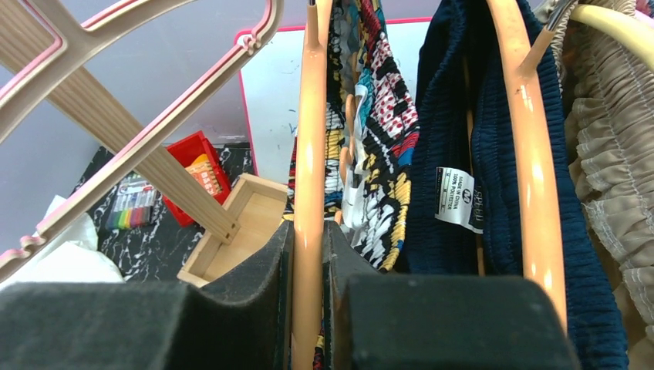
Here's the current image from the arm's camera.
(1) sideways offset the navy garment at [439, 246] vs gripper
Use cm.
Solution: 8.3 cm to the right
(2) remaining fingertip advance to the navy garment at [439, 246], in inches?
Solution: roughly 1.2 in
